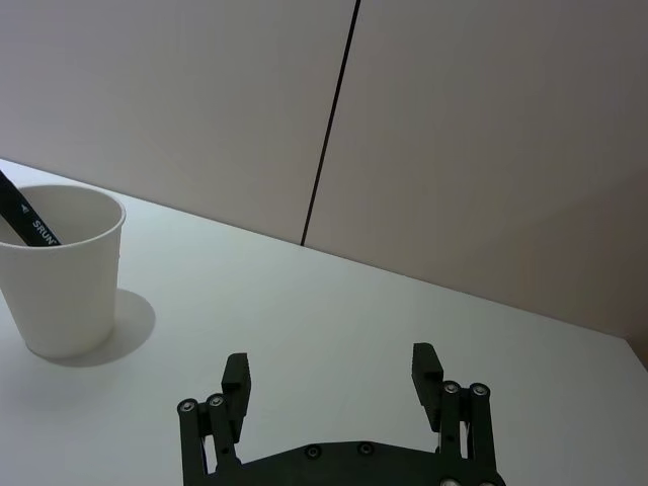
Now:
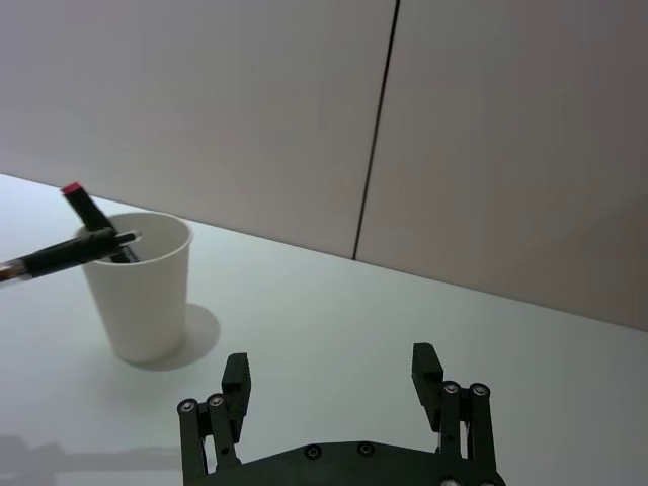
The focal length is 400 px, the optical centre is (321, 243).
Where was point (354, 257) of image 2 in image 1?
[303, 243]
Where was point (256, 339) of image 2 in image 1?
[201, 329]
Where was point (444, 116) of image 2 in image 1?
[404, 102]
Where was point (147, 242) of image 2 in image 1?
[71, 221]
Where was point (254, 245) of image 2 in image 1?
[196, 226]
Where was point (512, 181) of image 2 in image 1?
[466, 173]
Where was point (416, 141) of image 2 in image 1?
[373, 125]
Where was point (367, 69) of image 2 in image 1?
[326, 44]
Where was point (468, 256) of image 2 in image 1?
[417, 246]
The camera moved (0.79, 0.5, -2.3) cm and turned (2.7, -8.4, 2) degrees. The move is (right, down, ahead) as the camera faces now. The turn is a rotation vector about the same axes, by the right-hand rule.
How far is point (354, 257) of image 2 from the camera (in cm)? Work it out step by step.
Same point in image 1: (303, 243)
Lens distortion: small
With the camera's turn undone = (303, 243) rotated by (-2.7, 8.4, -2) degrees = (362, 262)
Parallax in x = 362 − 354 = 8 px, too small to triangulate
Estimated depth ≈ 53.7 cm
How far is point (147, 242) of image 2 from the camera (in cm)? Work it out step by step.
Same point in image 1: (71, 221)
Lens distortion: small
With the camera's turn undone = (71, 221) rotated by (-2.7, 8.4, -2) degrees = (146, 248)
Parallax in y = 248 − 242 = 6 px, too small to triangulate
Estimated depth ≈ 35.8 cm
